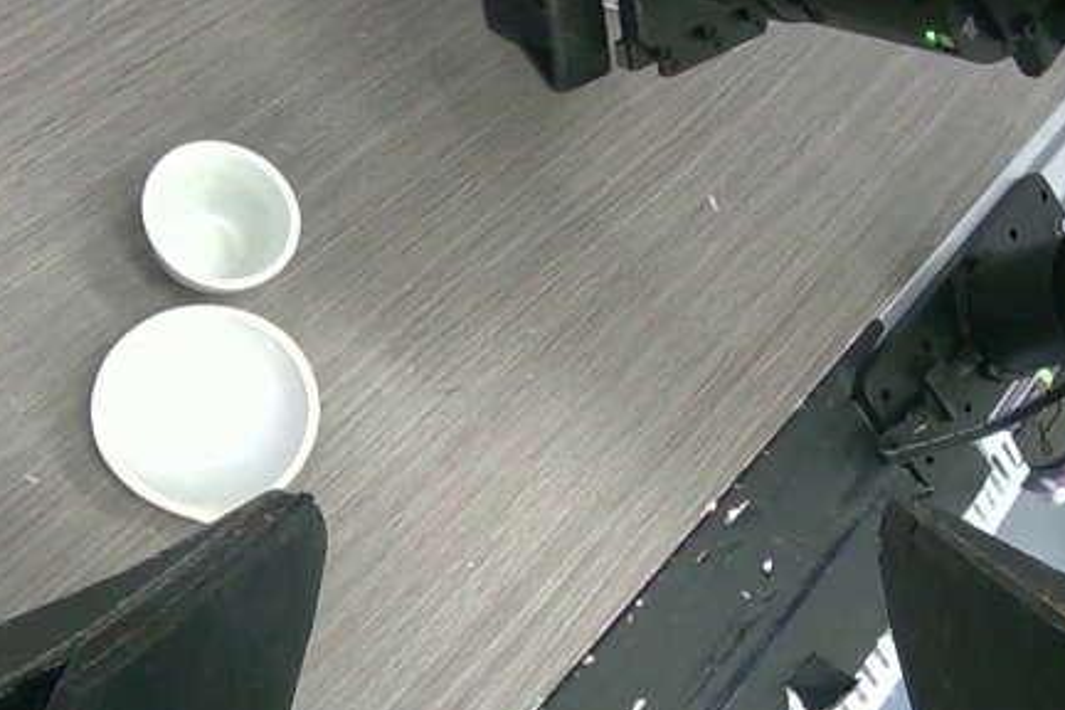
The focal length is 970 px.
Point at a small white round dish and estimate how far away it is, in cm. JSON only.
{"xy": [205, 393], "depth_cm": 30.2}
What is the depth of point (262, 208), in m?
0.303
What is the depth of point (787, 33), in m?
0.474
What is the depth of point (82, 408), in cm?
29.8
